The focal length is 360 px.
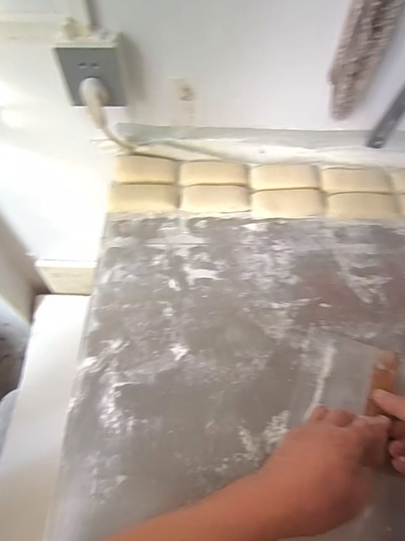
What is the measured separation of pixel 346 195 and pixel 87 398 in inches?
20.31

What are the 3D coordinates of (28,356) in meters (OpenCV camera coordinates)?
(-0.547, 0.268, 1.129)

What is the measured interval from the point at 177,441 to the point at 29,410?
0.804 m

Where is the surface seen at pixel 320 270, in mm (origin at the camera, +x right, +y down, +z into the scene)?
(181, 0, 550)

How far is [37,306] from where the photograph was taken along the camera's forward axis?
1162mm

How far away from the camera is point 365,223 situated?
1.955 feet

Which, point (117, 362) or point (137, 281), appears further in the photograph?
point (137, 281)

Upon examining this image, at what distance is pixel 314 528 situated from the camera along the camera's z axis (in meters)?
0.298

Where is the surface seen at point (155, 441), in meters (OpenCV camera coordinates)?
(-0.057, 0.205, 0.432)

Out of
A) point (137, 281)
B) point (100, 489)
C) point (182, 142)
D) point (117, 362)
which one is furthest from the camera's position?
point (182, 142)

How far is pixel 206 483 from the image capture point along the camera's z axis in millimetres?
411

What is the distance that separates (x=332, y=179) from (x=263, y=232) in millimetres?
169

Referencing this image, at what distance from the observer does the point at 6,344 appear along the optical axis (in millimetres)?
1370

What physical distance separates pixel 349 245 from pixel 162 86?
1.290 feet

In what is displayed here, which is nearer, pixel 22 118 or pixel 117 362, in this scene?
pixel 117 362

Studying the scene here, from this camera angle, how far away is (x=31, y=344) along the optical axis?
1138 mm

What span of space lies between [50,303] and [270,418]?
3.044 feet

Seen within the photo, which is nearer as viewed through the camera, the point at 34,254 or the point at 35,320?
the point at 34,254

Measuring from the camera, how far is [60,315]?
1158mm

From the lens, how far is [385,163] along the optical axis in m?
0.652

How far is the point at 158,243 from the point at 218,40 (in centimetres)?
32.3

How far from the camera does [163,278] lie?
1.776 ft

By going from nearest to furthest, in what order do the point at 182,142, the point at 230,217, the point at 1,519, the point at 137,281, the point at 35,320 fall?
the point at 137,281 → the point at 230,217 → the point at 182,142 → the point at 1,519 → the point at 35,320
